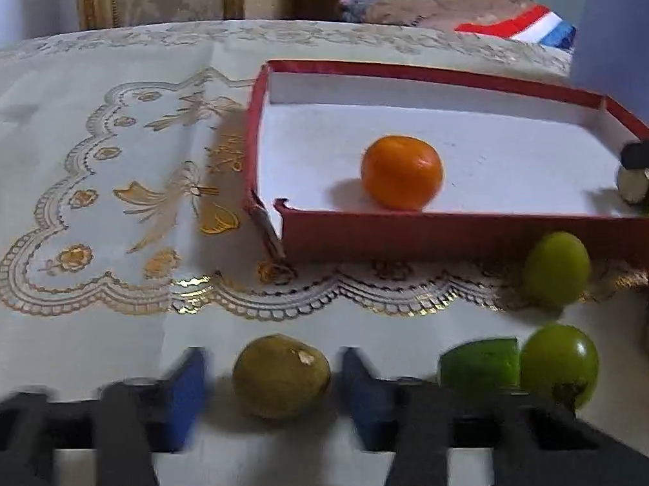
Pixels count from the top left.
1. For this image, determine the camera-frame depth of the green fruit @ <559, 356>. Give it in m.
Around 0.142m.
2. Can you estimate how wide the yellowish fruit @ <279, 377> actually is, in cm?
Around 2.9cm.
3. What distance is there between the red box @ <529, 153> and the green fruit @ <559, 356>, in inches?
Around 8.7in.
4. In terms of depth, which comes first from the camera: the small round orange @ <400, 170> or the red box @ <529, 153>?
The small round orange.
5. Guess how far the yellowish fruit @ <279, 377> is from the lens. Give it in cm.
Around 14.5cm.
